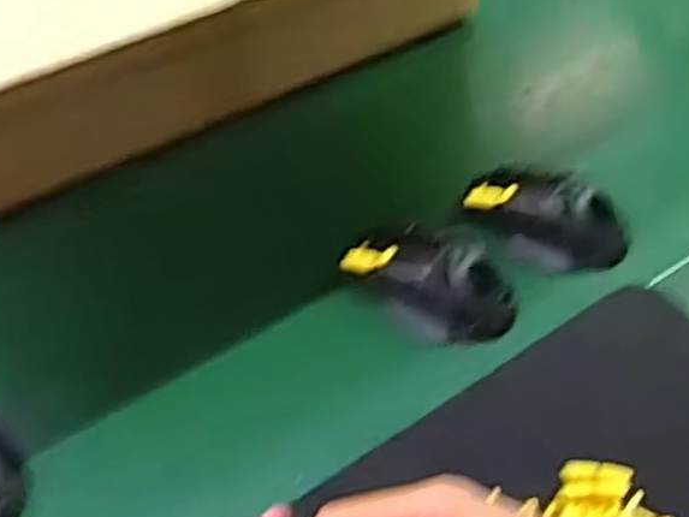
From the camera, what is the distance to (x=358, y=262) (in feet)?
1.871

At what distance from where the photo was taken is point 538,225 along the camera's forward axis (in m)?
0.585

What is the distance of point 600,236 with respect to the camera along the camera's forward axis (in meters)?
0.575

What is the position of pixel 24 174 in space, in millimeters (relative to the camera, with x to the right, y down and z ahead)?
(-217, -54, 674)

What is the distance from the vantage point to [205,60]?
2.273 ft

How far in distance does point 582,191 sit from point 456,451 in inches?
11.00

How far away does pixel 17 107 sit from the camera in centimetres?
64.6

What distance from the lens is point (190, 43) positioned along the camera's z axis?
0.679 m

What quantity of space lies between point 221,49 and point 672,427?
17.27 inches

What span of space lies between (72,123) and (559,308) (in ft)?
1.198

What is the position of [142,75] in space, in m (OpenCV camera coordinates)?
(-0.137, -0.125, 0.678)

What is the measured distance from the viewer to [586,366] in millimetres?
683

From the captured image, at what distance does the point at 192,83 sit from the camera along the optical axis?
0.700 metres

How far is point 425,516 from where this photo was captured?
339mm

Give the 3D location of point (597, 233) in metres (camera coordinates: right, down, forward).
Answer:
(0.170, -0.015, 0.575)
